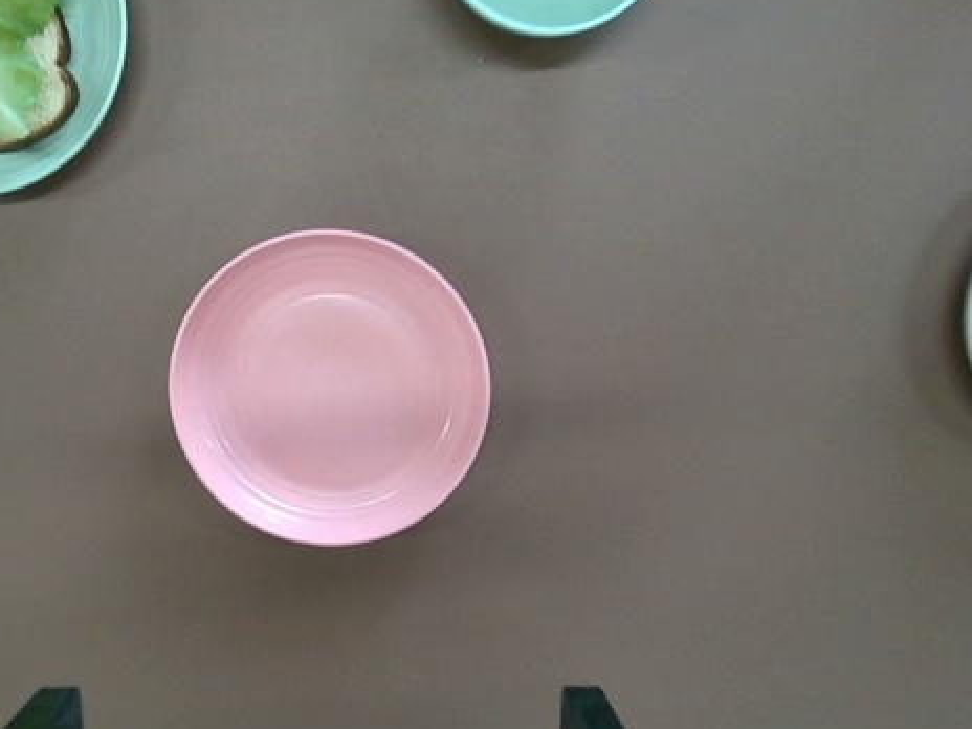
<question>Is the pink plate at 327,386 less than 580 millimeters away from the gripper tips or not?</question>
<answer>Yes</answer>
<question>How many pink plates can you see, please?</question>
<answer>One pink plate</answer>
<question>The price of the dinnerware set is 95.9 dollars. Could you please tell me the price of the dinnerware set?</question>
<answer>95.9 dollars</answer>
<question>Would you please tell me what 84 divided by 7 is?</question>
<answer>12</answer>
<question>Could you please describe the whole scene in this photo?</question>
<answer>The photo looks down on a plain brownish-grey surface with an empty pink plate on it. At the top left, part of a green dish holds bread topped with something leafy and green, and another green dish is partly visible along the top edge. A sliver of a pale object shows at the right edge, and two dark gripper tips are visible at the bottom.</answer>
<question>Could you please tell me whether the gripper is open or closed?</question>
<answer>The gripper is open, with its two tips well apart.</answer>
